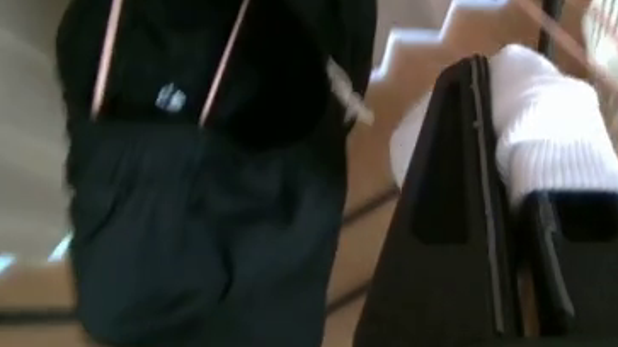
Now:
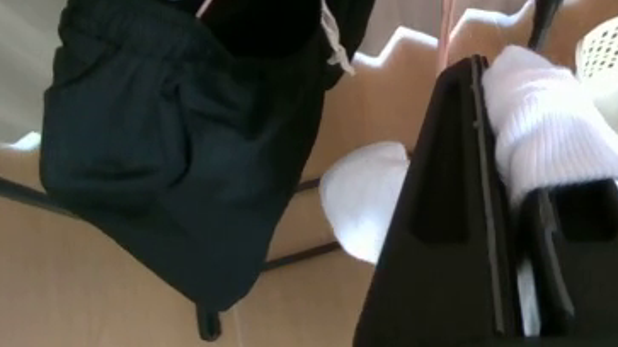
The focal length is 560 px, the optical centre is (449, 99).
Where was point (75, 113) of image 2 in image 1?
[107, 265]
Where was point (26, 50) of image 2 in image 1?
[32, 160]
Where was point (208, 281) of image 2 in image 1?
out of view
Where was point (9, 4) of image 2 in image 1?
[3, 122]
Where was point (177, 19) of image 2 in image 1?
[187, 134]
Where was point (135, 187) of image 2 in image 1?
[188, 316]
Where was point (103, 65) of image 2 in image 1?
[122, 208]
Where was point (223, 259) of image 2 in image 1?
[289, 339]
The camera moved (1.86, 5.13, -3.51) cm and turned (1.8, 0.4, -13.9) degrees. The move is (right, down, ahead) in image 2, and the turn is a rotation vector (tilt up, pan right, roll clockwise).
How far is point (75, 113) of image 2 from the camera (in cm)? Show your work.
Match in image 1: (107, 265)
Lens distortion: small
Without the rotation = (107, 265) rotated by (-1.8, -0.4, 13.9) degrees = (67, 196)
Parallax in y = 196 - 113 = 83 px
Pixels from centre = 196 - 99 = 97 px
Depth = (focal length · move down - pixels from centre · move ahead) / parallax = (560 · 5.13 - 97 · (-3.51)) / 83 = (2872.8 - (-340.47)) / 83 = 3213.27 / 83 = 38.7 cm
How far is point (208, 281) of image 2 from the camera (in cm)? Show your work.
Match in image 1: out of view, so can't triangulate
Estimated depth ≈ 64.9 cm
